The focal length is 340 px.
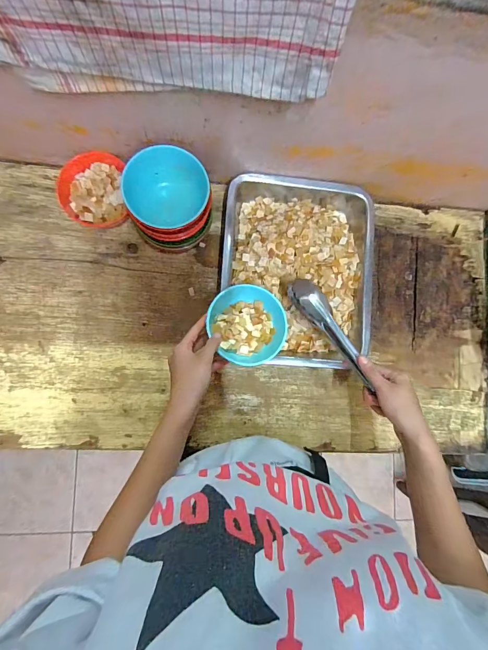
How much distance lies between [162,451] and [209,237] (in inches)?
13.84

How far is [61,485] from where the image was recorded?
121.6 cm

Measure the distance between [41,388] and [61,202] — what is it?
284 mm

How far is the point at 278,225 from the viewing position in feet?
1.765

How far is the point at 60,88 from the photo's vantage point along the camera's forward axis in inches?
14.78

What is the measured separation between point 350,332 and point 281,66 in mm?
386

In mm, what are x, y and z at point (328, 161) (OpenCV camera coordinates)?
(125, -242, 505)

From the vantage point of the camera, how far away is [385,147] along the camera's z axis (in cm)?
47.1

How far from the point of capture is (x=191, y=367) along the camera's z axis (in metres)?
0.416

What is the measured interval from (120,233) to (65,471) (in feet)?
3.401

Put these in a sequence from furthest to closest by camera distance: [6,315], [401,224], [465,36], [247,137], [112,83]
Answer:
1. [401,224]
2. [6,315]
3. [247,137]
4. [112,83]
5. [465,36]

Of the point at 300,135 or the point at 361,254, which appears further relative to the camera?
the point at 361,254

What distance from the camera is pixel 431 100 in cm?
37.9

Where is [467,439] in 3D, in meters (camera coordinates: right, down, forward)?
(0.396, 0.203, 0.604)

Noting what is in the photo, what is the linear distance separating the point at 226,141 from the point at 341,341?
0.318 m

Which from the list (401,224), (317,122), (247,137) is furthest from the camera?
(401,224)

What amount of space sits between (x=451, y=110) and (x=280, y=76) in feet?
0.695

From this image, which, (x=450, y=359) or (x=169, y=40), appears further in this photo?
(x=450, y=359)

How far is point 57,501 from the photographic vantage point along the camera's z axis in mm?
1203

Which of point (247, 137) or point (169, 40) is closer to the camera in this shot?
point (169, 40)

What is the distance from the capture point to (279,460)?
43.2cm

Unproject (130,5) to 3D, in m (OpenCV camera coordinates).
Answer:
(-0.094, -0.262, 0.280)

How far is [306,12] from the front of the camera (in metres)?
0.282
